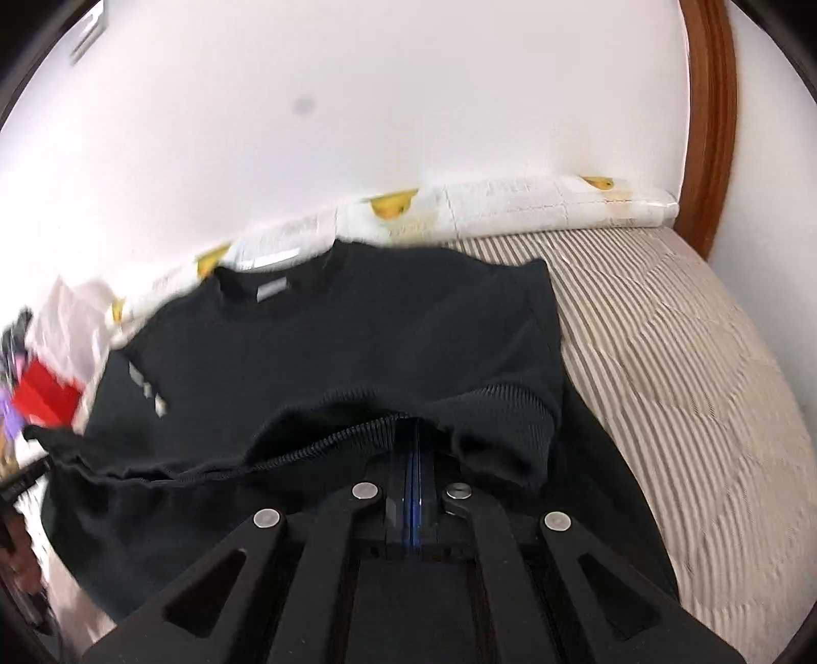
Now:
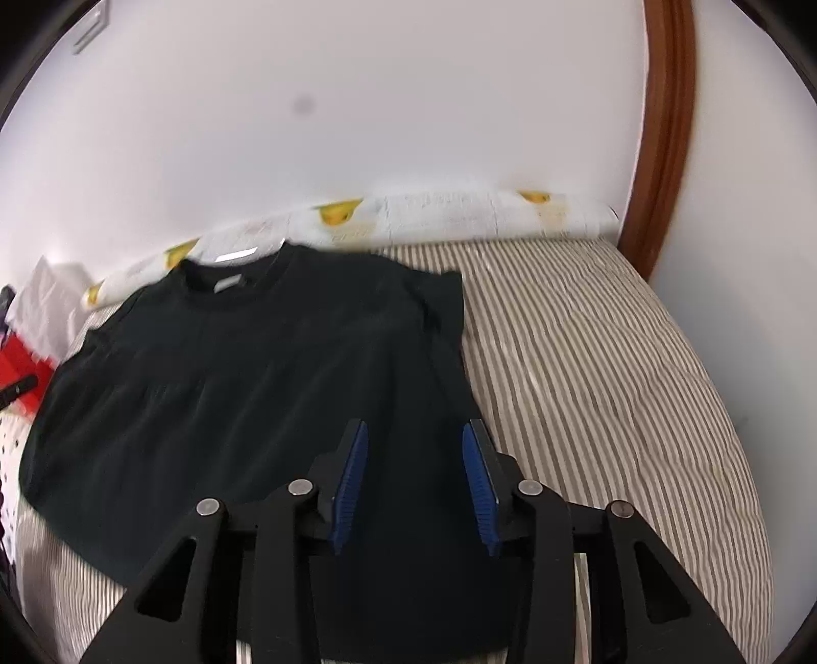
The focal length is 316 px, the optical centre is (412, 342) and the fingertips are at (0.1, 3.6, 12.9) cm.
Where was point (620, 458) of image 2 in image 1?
[720, 460]
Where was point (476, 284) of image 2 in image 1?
[557, 276]
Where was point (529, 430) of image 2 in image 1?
[641, 439]
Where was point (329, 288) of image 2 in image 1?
[397, 290]
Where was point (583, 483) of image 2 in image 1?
[692, 489]
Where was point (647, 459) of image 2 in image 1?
[741, 458]
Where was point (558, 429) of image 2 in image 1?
[668, 439]
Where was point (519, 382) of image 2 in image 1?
[623, 386]
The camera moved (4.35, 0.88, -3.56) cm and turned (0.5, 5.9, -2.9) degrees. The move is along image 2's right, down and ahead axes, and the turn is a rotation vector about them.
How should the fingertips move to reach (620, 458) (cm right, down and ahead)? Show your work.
Same point in image 1: (720, 460)
Lens distortion: too large to triangulate
Depth ≈ 17.8 cm
Right of the camera ≈ 14.8 cm
Down from the camera ≈ 8.3 cm
Offset = (right, down, depth) - fingertips = (14.8, 8.3, 17.8) - (0.1, 3.6, 12.9) = (14.7, 4.7, 4.9) cm
Is that point where the fingertips would close? no
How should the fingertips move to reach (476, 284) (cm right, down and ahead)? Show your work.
Same point in image 1: (557, 276)
Lens distortion: too large to triangulate
Depth ≈ 31.6 cm
Right of the camera ≈ 6.6 cm
Down from the camera ≈ -5.9 cm
Offset = (right, down, depth) - fingertips = (6.6, -5.9, 31.6) - (0.1, 3.6, 12.9) = (6.5, -9.5, 18.7) cm
Is that point where the fingertips would close? no
